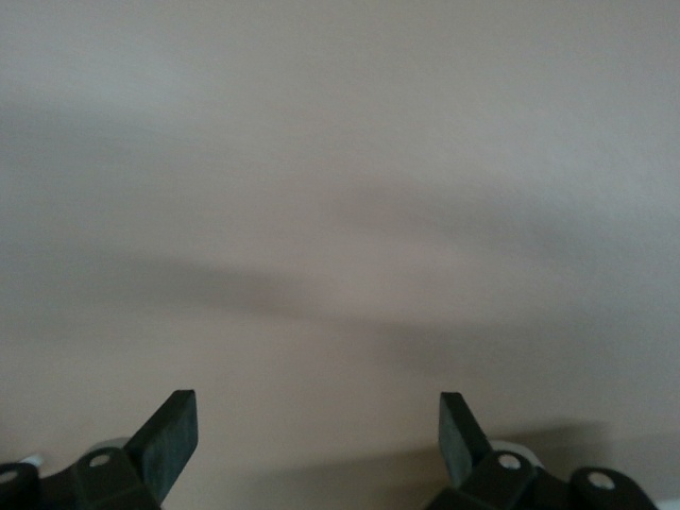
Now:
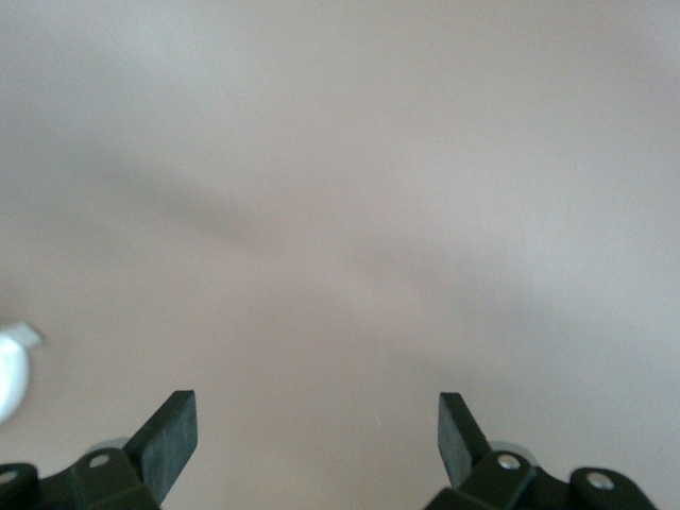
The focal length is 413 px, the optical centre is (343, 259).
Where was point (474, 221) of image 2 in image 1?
[540, 165]
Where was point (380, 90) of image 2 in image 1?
[361, 23]
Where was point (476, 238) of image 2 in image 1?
[549, 187]
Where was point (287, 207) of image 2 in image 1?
[283, 222]
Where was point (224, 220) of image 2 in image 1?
[209, 262]
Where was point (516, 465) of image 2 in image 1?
on the gripper
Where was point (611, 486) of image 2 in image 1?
on the gripper
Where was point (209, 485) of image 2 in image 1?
out of view
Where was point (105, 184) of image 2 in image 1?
[49, 261]
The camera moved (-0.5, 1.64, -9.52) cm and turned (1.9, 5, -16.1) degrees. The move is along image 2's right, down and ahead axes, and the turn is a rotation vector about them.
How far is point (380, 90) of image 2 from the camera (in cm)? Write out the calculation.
Match in image 1: (361, 23)
Lens distortion: small
Without the rotation = (361, 23) rotated by (-1.9, -5, 16.1) degrees = (387, 51)
Disparity in y = 51 - 90 = -39 px
Pixels from centre = 51 - 259 = -208 px
Depth = (focal length * move down - pixels from centre * move ahead) / disparity = (413 * 1.64 - (-208) * (-9.52)) / (-39) = (677.32 - 1980.16) / (-39) = -1302.84 / (-39) = 33.4 cm
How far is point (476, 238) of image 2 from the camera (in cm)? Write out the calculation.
Match in image 1: (549, 187)
Lens distortion: small
Without the rotation = (549, 187) rotated by (-1.9, -5, 16.1) degrees = (515, 256)
Disparity in x = 515 - 476 = 39 px
Pixels from centre = 515 - 343 = 172 px
Depth = (focal length * move right - pixels from centre * move ahead) / disparity = (413 * (-0.5) - 172 * (-9.52)) / 39 = (-206.5 - (-1637.44)) / 39 = 1430.94 / 39 = 36.7 cm
